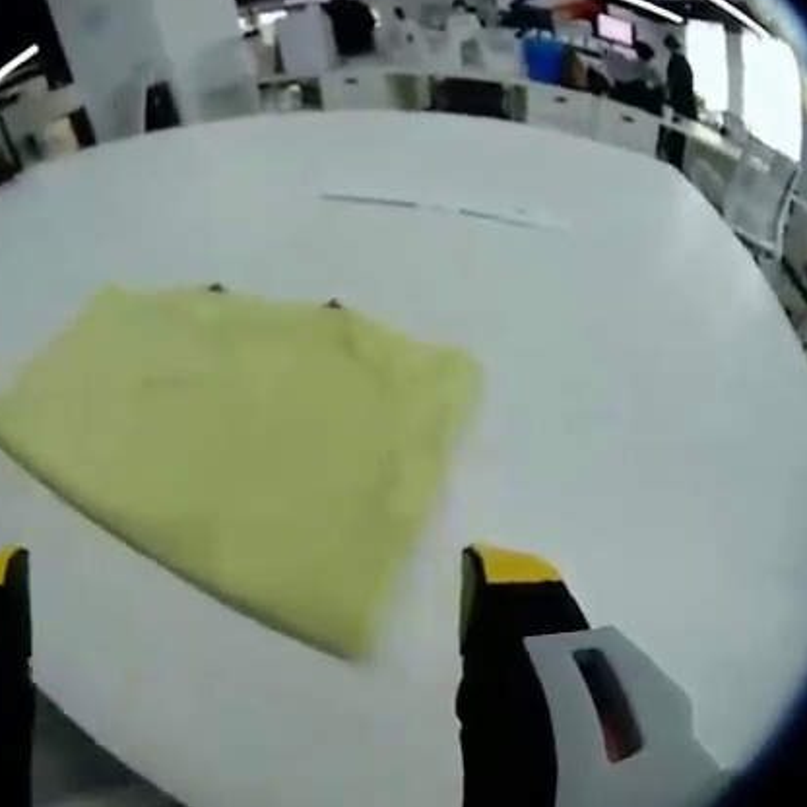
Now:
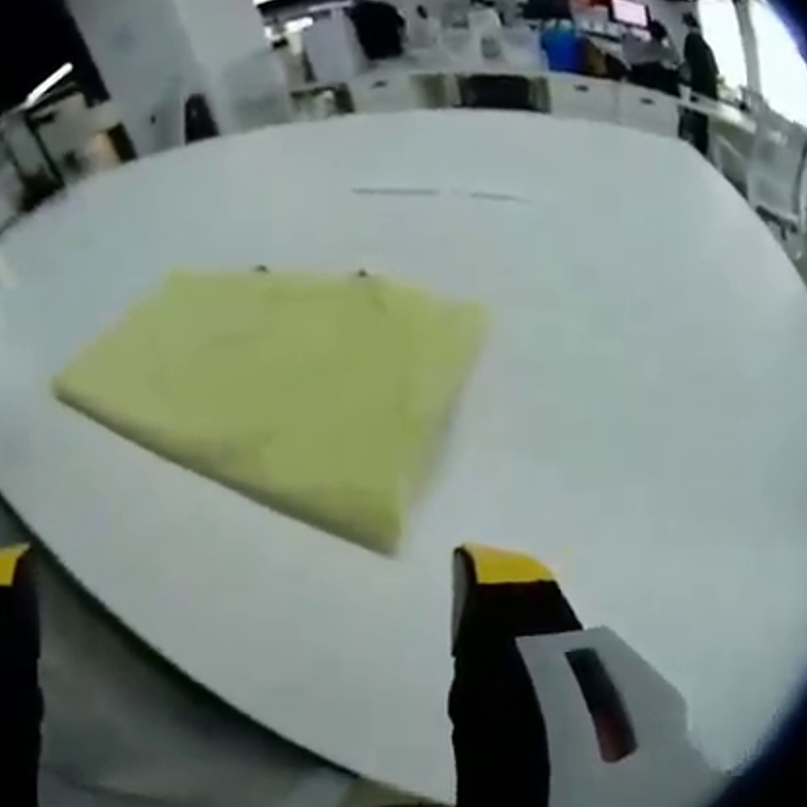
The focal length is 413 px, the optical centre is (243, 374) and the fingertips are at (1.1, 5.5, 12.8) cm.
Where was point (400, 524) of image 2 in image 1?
[377, 626]
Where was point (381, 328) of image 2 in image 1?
[354, 378]
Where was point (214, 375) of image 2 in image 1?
[157, 425]
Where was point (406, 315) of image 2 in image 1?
[382, 360]
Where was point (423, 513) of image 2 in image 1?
[405, 608]
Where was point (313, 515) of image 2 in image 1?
[272, 614]
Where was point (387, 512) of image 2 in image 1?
[361, 613]
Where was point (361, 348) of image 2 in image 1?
[331, 403]
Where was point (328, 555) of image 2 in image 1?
[292, 659]
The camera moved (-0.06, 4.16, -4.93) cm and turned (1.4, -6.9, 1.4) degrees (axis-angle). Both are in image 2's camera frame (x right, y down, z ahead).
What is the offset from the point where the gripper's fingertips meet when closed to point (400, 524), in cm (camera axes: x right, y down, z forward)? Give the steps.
Match in image 1: (377, 626)
Lens distortion: too large to triangulate
Depth by eye ≈ 18.6 cm
Right of the camera ≈ 7.8 cm
Down from the camera ≈ 7.5 cm
From the fingertips = (right, down, depth) - fingertips = (7.8, 7.5, 18.6) - (1.1, 5.5, 12.8) = (6.7, 2.0, 5.8) cm
Between the fingers? no
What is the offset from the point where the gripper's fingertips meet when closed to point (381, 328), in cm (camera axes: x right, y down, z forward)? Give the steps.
Match in image 1: (354, 378)
Lens distortion: small
Corrected for the turn = (354, 378) rotated by (-1.4, 6.9, -1.4) degrees = (410, 385)
Disparity in y = 385 - 328 = 57 px
Pixels from centre = 385 - 374 = 11 px
Depth = (focal length * move down - pixels from centre * move ahead) / disparity = (413 * 4.16 - 11 * (-4.93)) / 57 = (1718.08 - (-54.23)) / 57 = 1772.31 / 57 = 31.1 cm
Right of the camera ≈ 10.8 cm
Down from the camera ≈ -3.6 cm
From the fingertips = (right, down, depth) - fingertips = (10.8, -3.6, 31.1) - (1.1, 5.5, 12.8) = (9.7, -9.1, 18.3) cm
Between the fingers? no
